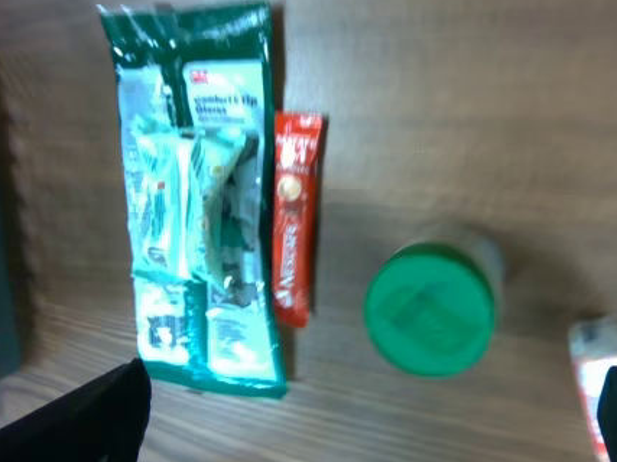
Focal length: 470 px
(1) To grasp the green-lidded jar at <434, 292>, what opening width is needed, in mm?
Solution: 62 millimetres
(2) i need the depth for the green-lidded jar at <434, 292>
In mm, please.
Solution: 228 millimetres
